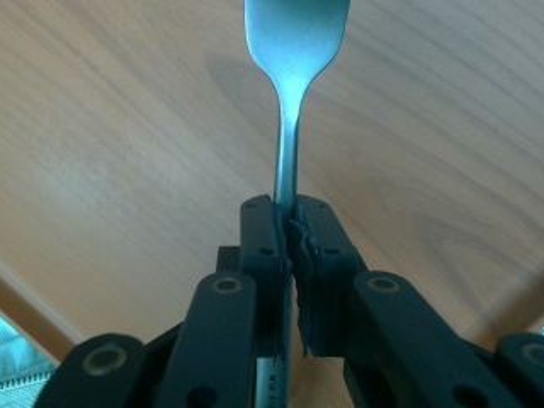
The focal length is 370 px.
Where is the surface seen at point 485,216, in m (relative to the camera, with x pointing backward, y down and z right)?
(-0.140, 0.005, 0.078)

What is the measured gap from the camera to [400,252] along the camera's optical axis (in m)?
0.146

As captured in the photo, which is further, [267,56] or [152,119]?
[152,119]

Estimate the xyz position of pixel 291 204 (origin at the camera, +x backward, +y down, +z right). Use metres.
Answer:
(-0.096, 0.000, 0.005)

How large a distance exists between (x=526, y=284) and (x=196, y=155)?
13.5cm

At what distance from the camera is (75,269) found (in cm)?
16.7

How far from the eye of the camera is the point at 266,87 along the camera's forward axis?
0.145 meters

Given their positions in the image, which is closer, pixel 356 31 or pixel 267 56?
pixel 267 56

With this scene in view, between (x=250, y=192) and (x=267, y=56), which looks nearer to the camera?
(x=267, y=56)

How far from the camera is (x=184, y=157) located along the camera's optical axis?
0.153 meters

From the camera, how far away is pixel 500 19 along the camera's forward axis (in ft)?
0.427

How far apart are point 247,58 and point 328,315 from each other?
106 mm

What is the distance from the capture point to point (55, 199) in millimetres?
163

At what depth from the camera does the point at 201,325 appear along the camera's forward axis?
5.9 centimetres

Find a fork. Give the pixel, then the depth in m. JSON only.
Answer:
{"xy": [294, 51], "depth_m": 0.086}

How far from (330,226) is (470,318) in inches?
3.69

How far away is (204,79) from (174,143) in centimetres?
2.9

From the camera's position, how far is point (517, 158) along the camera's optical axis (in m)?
0.136
